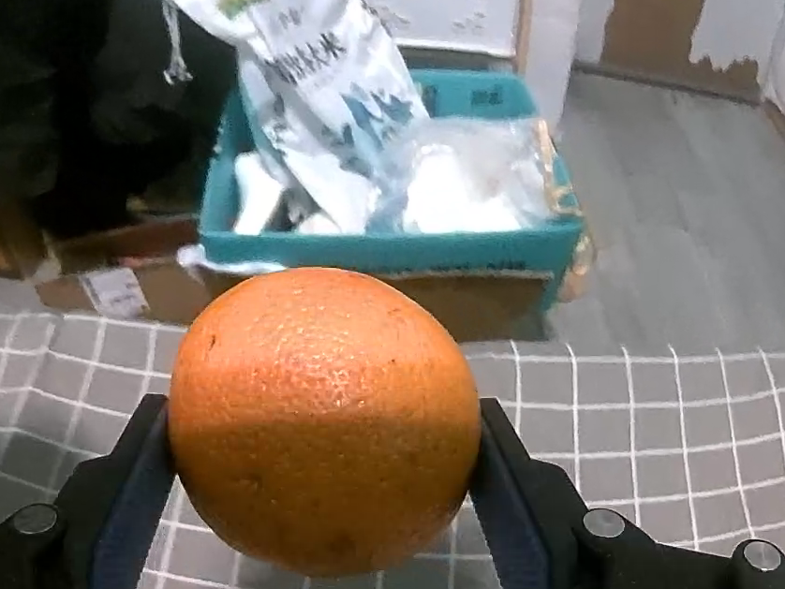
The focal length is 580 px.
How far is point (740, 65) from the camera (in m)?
1.322
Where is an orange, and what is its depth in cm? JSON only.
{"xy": [324, 404], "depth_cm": 8.9}
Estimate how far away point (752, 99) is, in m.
1.369
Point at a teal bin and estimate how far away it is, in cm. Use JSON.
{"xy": [449, 91], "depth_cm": 66.6}
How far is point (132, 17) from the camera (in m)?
0.573
